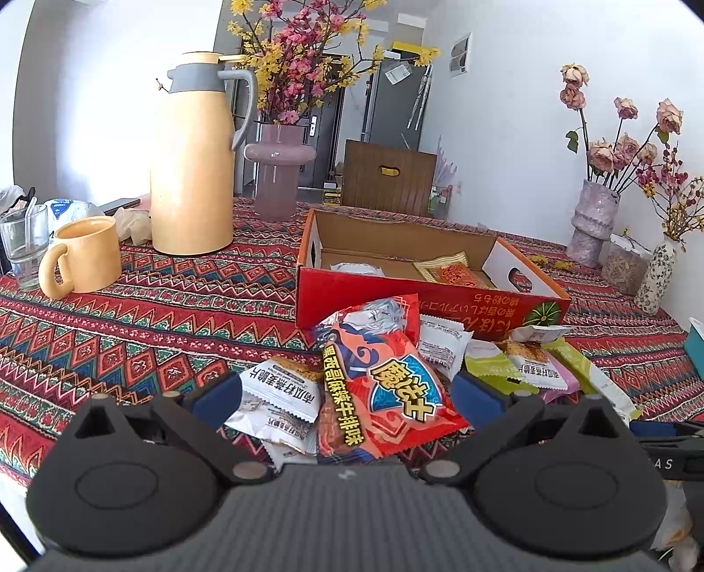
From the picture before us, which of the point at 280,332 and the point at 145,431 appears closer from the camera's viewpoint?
the point at 145,431

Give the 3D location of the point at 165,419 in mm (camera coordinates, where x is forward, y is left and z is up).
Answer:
(73, 48, -33)

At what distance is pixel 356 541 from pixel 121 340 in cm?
32.3

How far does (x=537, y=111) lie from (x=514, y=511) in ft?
5.46

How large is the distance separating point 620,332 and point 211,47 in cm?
318.6

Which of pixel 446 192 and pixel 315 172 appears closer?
pixel 446 192

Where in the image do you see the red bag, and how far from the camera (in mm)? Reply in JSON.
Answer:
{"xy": [387, 387], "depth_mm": 218}

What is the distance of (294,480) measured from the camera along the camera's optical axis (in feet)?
0.18

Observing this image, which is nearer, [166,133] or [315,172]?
[166,133]

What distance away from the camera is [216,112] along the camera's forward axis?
0.39m

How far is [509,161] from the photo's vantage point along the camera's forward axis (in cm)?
144.7

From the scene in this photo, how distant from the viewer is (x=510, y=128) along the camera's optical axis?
1.42 metres

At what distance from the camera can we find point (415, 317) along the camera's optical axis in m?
0.28

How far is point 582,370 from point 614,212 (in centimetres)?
68.7

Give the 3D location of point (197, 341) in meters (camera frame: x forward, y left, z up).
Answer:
(0.293, 0.145, -0.046)

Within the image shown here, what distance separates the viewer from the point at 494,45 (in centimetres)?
144.9

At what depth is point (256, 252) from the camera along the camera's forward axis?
502 mm

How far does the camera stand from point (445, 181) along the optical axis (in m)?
2.30
